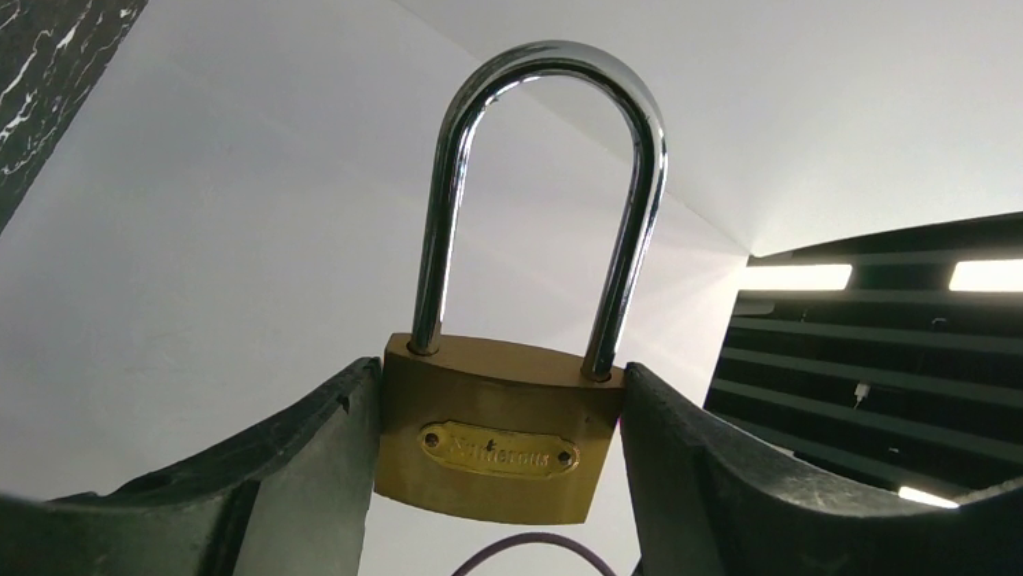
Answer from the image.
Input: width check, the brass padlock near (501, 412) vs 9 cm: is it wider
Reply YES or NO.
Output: NO
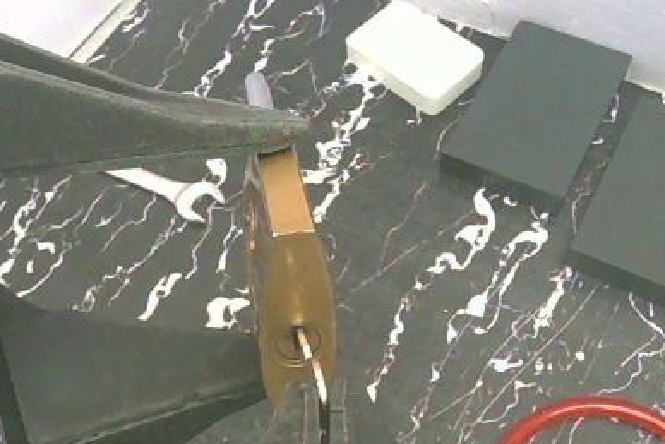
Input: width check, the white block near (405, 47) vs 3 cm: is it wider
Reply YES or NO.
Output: YES
